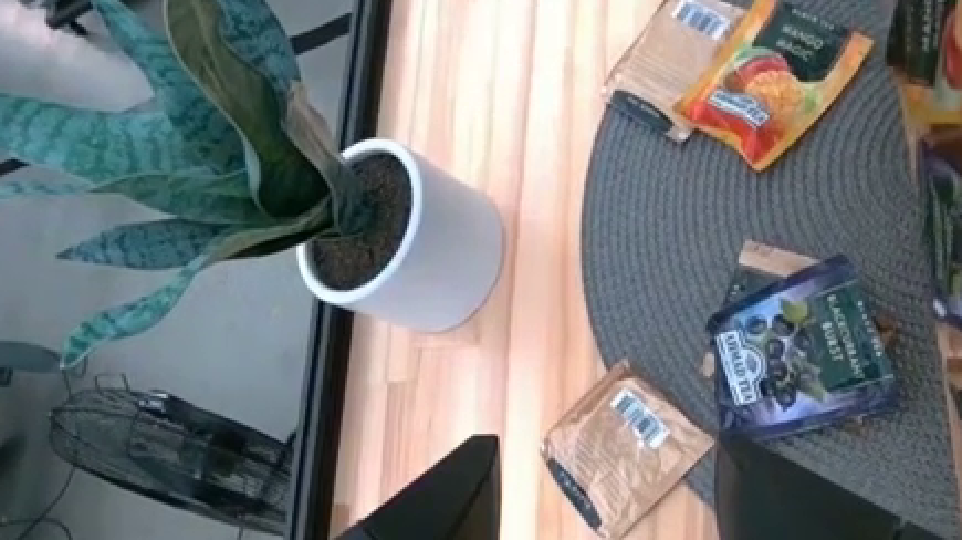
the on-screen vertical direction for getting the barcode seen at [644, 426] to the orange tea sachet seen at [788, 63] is up
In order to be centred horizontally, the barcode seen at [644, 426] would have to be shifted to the left.
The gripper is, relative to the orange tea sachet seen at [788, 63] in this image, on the left.
